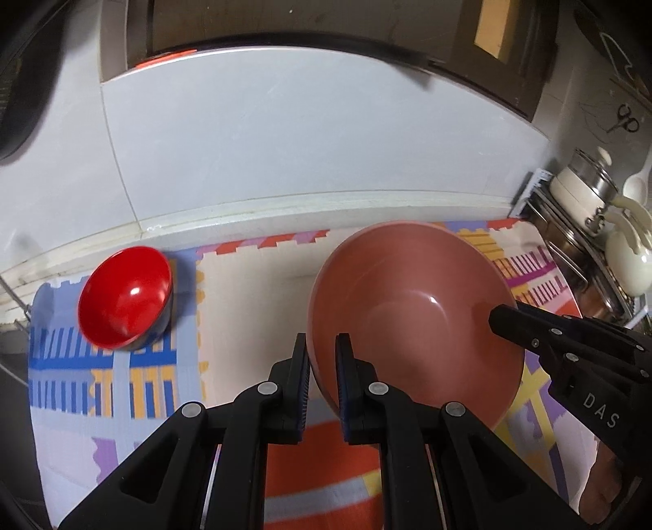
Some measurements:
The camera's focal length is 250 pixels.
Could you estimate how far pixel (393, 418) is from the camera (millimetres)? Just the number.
61
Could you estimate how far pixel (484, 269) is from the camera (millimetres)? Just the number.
130
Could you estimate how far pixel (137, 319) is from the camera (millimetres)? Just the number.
211
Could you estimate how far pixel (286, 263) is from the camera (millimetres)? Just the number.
290
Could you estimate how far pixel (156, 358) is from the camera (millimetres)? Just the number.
203
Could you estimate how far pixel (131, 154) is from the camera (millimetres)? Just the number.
178
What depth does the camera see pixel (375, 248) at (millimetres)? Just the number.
143
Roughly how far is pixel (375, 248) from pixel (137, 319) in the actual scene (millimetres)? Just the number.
247
